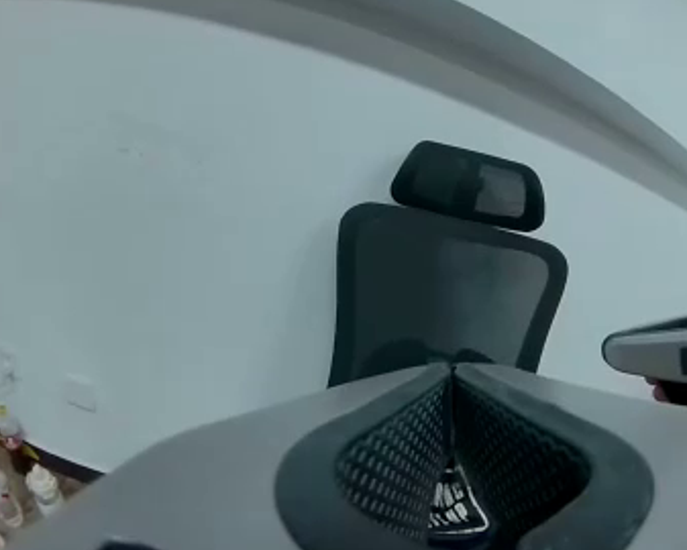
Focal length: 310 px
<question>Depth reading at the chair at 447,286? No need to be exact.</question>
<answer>The chair at 447,286 appears at a camera distance of 63 centimeters.</answer>
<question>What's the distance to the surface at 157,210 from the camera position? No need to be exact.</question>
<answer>The distance between the lens and the surface at 157,210 is 65 centimeters.</answer>
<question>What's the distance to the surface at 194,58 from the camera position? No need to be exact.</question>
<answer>The range from the camera to the surface at 194,58 is 58 centimeters.</answer>
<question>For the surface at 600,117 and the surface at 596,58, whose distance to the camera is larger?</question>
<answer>Looking at the surface at 600,117 and the surface at 596,58, the one further back is the surface at 600,117.</answer>
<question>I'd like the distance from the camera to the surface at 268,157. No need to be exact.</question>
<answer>The range from the camera to the surface at 268,157 is 64 centimeters.</answer>
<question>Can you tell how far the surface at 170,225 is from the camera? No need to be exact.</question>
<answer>Seen from the camera, the surface at 170,225 lies at a depth of 66 centimeters.</answer>
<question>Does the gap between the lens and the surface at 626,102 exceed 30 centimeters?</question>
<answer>Yep</answer>
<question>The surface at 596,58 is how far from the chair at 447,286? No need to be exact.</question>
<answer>Straight-line distance, the chair at 447,286 to the surface at 596,58: 72 centimeters.</answer>
